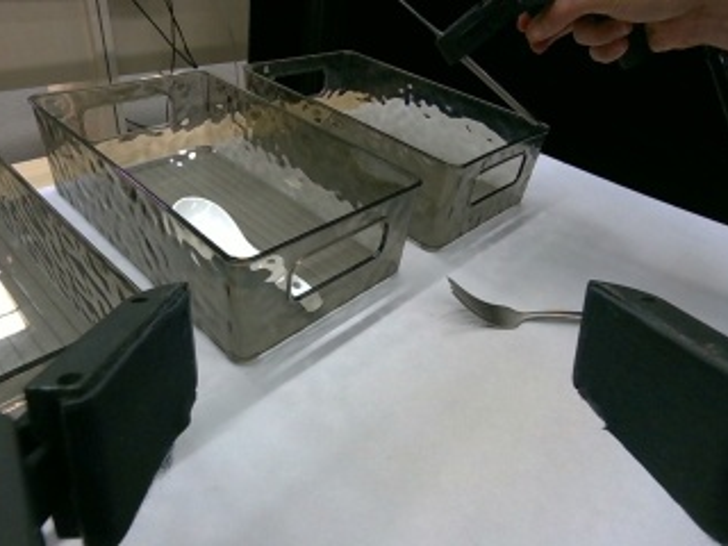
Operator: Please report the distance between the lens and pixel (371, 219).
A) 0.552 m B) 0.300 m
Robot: B) 0.300 m
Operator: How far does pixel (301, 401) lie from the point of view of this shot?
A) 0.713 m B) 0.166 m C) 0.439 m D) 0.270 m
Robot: D) 0.270 m
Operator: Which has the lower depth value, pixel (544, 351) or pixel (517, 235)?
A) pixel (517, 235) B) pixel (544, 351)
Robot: B) pixel (544, 351)
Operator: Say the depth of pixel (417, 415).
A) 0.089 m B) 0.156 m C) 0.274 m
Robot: C) 0.274 m
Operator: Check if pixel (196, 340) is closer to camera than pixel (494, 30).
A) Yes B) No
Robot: A) Yes
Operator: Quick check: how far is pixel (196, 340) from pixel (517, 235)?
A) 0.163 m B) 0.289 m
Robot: B) 0.289 m
